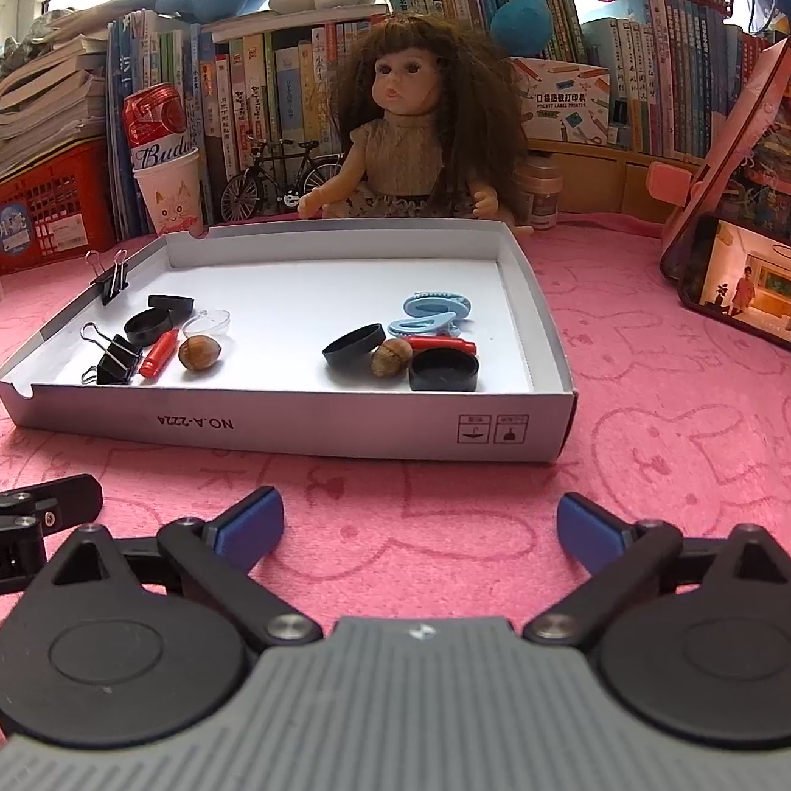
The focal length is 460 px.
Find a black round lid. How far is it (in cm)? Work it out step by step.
Position in the image: (360, 341)
Opposite edges: (325, 359), (383, 330)
Size in pixels = √((383 − 325)² + (359 − 330)²) = 65 px
Actual size ≈ 3.3 cm
Distance from the camera = focal length × actual size ÷ size in pixels = 460 × 3.3 ÷ 65 = 23.4 cm
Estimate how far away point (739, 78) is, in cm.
38.8
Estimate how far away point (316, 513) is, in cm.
16.1
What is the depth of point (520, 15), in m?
0.361
